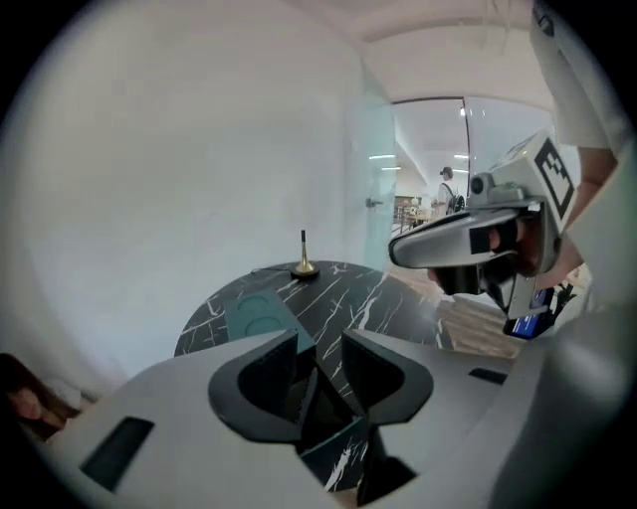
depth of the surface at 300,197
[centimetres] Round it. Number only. 82
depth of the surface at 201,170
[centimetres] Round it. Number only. 43
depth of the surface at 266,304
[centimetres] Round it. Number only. 37
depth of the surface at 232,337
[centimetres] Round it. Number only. 27
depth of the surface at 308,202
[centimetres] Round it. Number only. 87
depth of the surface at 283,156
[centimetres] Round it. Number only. 67
